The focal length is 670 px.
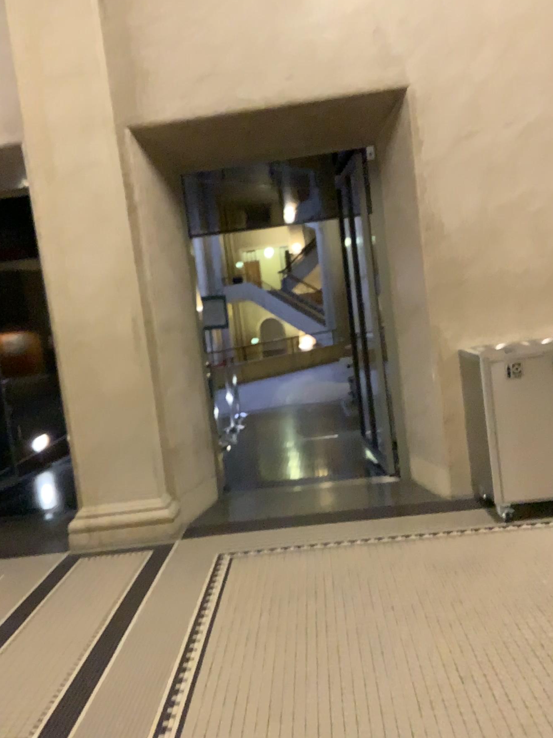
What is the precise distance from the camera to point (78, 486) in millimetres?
4558

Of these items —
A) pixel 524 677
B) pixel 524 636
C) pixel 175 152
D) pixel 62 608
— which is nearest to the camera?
pixel 524 677

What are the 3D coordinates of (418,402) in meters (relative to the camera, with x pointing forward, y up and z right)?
(4.87, -0.24, 1.03)

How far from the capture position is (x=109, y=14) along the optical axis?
171 inches

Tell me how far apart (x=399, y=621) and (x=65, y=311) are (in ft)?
9.28

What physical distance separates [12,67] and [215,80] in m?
1.31

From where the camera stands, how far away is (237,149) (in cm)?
477

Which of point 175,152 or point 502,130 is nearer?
point 502,130

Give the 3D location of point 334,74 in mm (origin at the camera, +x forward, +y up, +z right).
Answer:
(4334, 1913, 374)

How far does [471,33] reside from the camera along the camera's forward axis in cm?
427

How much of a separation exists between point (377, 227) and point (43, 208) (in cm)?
237

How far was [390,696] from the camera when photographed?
2.41m

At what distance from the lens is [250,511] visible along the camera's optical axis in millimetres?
4750

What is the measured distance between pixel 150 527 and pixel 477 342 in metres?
2.53

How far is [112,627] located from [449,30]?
4.04m

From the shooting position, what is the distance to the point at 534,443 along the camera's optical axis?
390 centimetres

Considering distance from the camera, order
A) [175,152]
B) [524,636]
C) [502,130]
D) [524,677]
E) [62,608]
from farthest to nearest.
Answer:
[175,152] → [502,130] → [62,608] → [524,636] → [524,677]

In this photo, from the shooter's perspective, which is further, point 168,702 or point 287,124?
point 287,124

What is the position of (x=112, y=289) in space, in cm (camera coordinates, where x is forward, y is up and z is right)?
(441, 52, -108)

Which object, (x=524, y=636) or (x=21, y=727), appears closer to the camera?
(x=21, y=727)

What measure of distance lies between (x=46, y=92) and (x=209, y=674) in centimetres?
359

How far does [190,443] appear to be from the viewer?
194 inches

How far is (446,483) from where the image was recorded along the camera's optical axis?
4680 millimetres
